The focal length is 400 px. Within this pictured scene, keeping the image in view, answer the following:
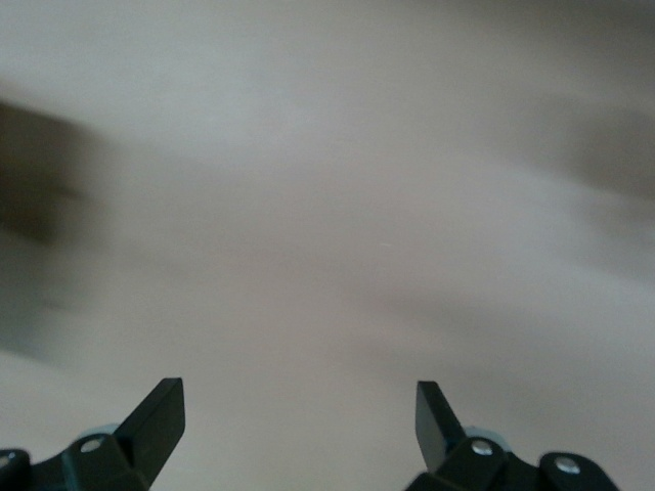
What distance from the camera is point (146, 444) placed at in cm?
12.0

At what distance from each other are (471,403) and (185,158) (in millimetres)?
521

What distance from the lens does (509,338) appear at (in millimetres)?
538

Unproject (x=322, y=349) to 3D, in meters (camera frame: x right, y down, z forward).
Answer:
(-0.010, 0.144, 0.559)

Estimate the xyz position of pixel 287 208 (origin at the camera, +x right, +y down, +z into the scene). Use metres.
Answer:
(-0.058, -0.052, 0.532)

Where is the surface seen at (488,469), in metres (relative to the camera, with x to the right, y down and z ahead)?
(0.039, 0.055, 0.097)

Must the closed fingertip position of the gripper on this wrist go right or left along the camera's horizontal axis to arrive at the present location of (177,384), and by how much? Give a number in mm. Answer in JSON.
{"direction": "left", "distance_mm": 46}

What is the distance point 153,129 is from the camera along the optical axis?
0.528 meters

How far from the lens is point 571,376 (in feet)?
1.772

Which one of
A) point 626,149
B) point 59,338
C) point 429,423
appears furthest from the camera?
point 59,338

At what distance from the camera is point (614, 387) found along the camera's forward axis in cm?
53.8

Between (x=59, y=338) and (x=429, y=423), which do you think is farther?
(x=59, y=338)

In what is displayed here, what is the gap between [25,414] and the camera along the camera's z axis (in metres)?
0.607

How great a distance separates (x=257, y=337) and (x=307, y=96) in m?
0.334

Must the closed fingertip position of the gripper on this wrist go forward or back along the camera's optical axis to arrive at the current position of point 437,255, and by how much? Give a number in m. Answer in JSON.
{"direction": "forward", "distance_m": 0.364}

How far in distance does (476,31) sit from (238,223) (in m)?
0.388

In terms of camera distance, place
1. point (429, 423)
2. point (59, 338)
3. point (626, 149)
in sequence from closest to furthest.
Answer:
point (429, 423) → point (626, 149) → point (59, 338)

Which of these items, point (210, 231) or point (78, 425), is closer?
point (210, 231)

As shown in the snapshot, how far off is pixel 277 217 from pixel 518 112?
13.22 inches

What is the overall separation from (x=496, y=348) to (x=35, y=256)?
0.667m

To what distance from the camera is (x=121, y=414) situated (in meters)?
0.596

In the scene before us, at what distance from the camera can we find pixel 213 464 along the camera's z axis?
0.598 meters

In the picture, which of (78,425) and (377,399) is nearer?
(377,399)

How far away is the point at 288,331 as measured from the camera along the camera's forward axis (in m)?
0.558

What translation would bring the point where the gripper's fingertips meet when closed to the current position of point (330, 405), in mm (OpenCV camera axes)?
(11, 169, 407)

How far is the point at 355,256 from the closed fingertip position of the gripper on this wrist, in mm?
377

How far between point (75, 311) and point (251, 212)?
1.000ft
